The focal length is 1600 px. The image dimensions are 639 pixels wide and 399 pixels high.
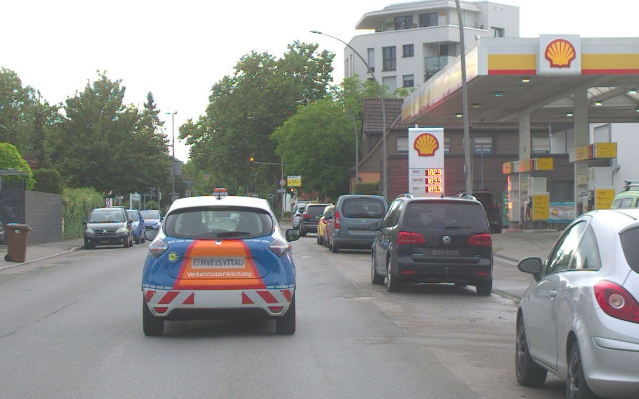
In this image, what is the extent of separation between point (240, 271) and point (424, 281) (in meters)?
10.2

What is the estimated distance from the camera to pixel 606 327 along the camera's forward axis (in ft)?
33.2

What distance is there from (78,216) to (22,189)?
459 inches

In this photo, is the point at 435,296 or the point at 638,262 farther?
the point at 435,296

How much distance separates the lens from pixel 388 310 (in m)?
21.9

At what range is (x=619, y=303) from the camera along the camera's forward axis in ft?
33.3

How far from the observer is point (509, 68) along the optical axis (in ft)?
153

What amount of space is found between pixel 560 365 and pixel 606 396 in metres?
1.74

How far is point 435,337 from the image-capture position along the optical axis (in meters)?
17.7

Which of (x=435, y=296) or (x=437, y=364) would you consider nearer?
(x=437, y=364)

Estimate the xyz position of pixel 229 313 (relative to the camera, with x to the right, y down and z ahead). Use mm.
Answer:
(-940, 1188, 16785)

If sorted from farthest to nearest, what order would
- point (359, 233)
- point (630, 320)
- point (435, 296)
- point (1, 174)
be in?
1. point (1, 174)
2. point (359, 233)
3. point (435, 296)
4. point (630, 320)

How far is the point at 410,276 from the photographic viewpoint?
26.6 m

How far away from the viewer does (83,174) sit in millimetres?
78838

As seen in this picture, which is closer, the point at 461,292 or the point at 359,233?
the point at 461,292

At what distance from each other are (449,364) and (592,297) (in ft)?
14.4

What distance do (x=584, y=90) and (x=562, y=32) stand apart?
26.6 feet

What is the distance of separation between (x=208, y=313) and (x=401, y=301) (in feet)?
25.8

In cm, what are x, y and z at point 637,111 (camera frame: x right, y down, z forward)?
(1327, -363, 6729)

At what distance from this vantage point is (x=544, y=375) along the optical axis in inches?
501

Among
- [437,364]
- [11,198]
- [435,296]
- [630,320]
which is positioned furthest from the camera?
[11,198]

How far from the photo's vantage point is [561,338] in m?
11.6

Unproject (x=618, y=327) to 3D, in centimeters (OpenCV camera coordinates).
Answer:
(185, 79, 996)
